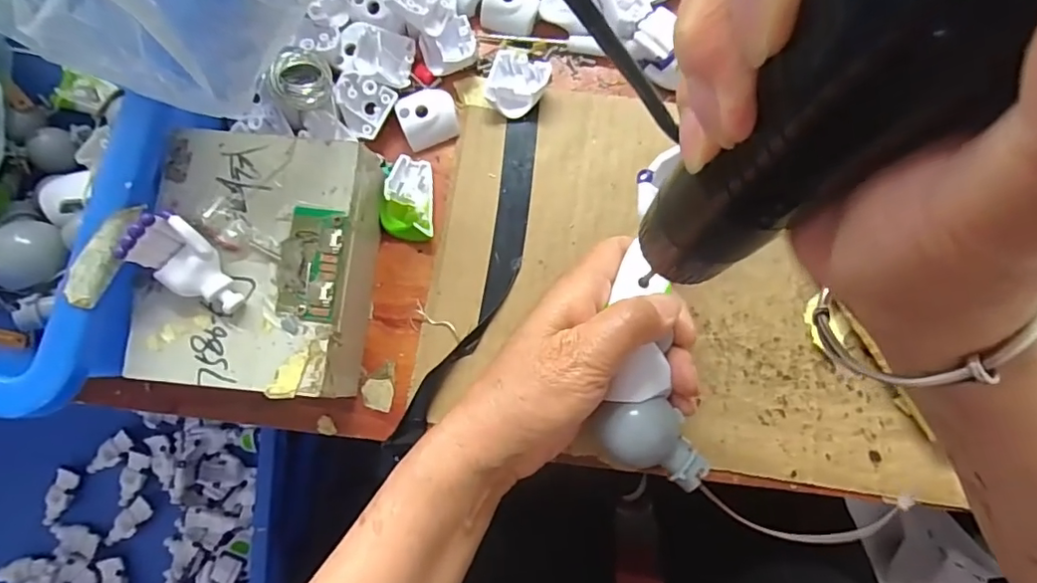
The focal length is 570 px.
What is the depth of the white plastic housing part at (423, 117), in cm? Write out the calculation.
Endpoints: (401, 129), (456, 106)
Actual size ≈ 3.3 cm
Size in pixels = √((456 − 401)² + (129 − 106)²) = 60 px
Distance = focal length × actual size / size in pixels = 570 × 3.3 / 60 = 31.4 cm
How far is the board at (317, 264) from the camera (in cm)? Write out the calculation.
Endpoints: (319, 207), (303, 321)
Actual size ≈ 5.2 cm
Size in pixels = √((319 − 303)² + (321 − 207)²) = 115 px
Distance = focal length × actual size / size in pixels = 570 × 5.2 / 115 = 25.8 cm
